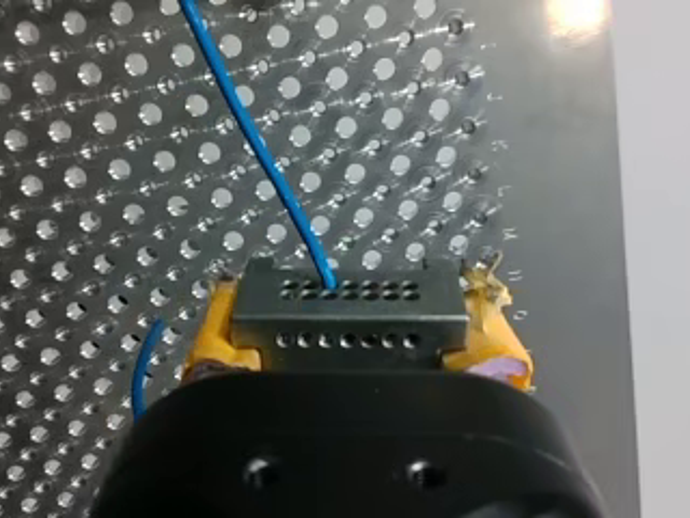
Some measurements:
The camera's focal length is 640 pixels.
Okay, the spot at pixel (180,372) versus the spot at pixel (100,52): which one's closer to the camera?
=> The spot at pixel (100,52)
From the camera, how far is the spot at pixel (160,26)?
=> 26.3 centimeters
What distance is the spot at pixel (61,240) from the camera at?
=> 29.2 centimeters
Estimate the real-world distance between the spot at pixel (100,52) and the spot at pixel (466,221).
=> 16.9 centimeters
